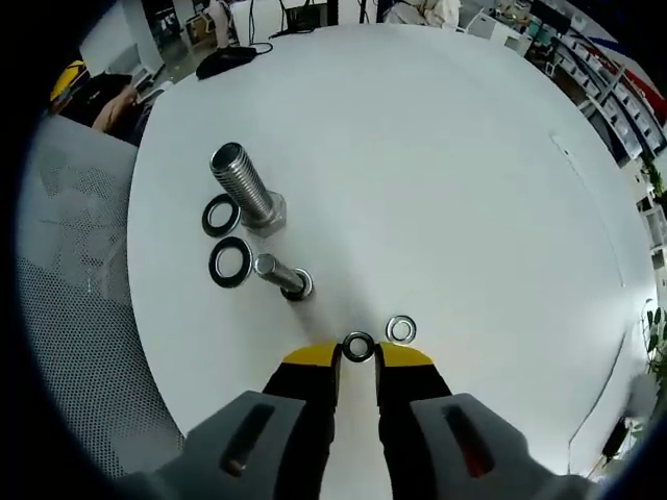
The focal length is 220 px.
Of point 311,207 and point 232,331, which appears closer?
point 232,331

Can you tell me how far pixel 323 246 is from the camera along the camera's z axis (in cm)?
13.9

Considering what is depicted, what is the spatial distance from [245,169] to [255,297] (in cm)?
7.9

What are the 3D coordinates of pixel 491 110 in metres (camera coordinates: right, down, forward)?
(0.184, -0.180, 0.202)

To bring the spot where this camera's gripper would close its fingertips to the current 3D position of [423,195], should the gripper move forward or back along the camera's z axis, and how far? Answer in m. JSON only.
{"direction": "forward", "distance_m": 0.026}

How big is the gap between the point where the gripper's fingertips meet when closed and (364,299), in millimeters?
25

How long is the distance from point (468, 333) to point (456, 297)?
0.088 ft

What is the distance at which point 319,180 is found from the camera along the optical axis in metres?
0.154

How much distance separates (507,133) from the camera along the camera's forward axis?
0.189 metres

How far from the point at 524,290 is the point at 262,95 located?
1.059 feet

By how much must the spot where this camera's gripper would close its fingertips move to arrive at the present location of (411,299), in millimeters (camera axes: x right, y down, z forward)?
(26, -24, 3)

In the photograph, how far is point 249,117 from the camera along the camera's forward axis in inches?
7.05

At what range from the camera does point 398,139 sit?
170 mm

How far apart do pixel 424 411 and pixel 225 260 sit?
0.142 m

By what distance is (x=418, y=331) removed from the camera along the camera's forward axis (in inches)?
4.89

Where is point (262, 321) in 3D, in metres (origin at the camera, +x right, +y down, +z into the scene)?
(-0.054, 0.045, 0.123)

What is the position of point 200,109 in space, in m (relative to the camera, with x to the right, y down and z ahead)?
(-0.192, -0.178, 0.191)

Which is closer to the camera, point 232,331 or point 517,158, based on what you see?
point 232,331

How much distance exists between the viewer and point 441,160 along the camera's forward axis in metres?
0.165

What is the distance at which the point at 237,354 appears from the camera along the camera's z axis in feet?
0.380

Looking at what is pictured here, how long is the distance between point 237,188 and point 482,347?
17.7 cm

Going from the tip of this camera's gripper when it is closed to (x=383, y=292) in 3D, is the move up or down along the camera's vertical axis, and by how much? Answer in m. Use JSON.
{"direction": "up", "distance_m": 0.029}

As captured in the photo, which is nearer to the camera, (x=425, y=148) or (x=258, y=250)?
(x=258, y=250)

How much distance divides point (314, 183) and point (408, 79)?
0.649 ft

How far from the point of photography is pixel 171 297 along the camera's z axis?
0.406ft

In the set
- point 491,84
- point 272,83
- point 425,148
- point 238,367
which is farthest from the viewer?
point 491,84

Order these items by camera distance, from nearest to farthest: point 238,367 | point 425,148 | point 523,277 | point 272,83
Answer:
1. point 238,367
2. point 523,277
3. point 425,148
4. point 272,83
